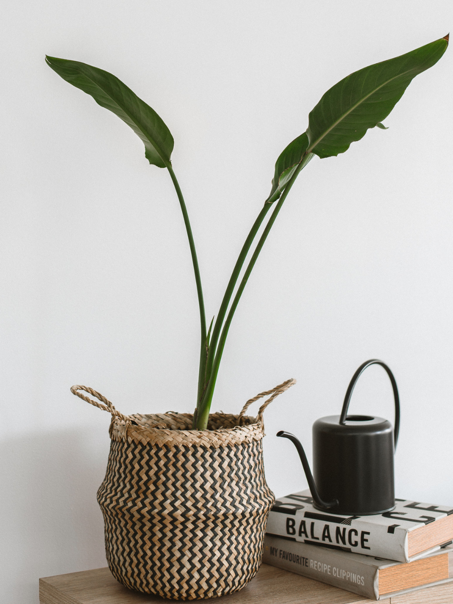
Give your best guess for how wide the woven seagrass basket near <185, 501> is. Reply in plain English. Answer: Close to 0.252 meters.
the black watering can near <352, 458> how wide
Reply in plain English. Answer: 0.184 meters or so.
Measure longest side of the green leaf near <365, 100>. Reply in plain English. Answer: Around 0.248 meters, longest side.
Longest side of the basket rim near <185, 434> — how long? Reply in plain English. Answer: 0.214 meters, roughly.
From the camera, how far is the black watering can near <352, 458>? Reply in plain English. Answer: It's about 1.283 meters away.
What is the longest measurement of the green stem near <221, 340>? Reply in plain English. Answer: Around 0.411 meters long.
